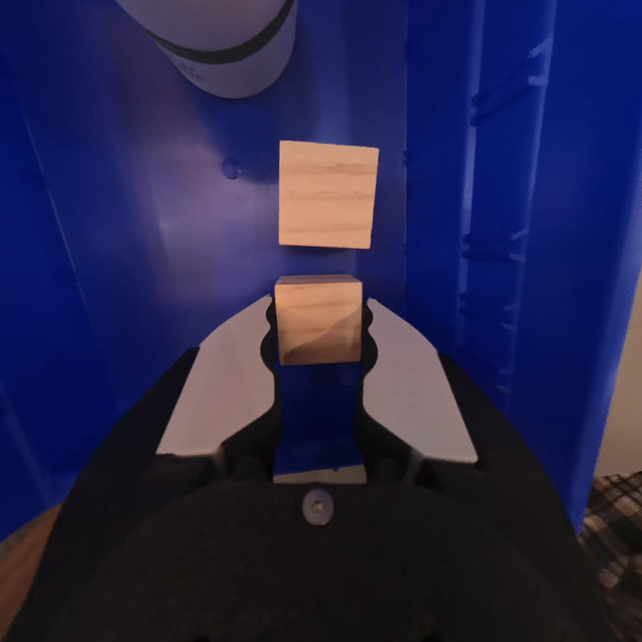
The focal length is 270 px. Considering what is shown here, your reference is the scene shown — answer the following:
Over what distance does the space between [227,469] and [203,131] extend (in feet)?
0.50

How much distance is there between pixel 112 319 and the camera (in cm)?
15.4

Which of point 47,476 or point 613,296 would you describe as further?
point 47,476

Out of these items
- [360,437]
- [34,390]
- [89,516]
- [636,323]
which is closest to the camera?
[89,516]

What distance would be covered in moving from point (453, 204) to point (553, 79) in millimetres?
44

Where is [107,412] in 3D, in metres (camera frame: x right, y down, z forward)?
(-0.127, 0.055, 0.161)

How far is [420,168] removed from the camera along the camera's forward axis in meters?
0.13

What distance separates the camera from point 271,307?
0.12m

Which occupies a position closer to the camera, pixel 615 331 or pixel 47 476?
pixel 615 331

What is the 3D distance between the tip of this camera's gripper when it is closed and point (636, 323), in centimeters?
21.7

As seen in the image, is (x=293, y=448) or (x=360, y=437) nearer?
(x=360, y=437)

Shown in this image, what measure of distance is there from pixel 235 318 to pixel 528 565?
0.10 metres

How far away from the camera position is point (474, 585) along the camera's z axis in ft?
0.13

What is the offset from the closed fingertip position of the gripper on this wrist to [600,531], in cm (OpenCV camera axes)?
(30.2, 23.6, 14.7)

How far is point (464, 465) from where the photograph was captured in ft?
0.20

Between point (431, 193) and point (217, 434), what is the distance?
12.9 centimetres

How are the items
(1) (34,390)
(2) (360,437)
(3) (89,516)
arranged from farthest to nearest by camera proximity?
(1) (34,390) → (2) (360,437) → (3) (89,516)

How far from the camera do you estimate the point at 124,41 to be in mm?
122

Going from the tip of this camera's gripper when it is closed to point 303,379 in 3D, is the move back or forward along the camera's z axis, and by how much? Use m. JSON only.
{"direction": "forward", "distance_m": 0.029}

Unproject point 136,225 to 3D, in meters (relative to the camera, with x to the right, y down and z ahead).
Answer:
(-0.098, -0.050, 0.143)

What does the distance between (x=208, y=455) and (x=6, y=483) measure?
0.12 meters

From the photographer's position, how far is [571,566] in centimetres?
4.6

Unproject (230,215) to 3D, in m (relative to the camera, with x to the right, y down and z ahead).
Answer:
(-0.049, -0.057, 0.145)

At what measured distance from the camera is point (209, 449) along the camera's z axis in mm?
62

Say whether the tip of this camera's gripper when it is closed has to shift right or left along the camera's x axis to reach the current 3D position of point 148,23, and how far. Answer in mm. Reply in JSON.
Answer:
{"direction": "left", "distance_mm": 53}

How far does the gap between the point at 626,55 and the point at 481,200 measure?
0.04 m

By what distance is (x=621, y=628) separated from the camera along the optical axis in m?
0.25
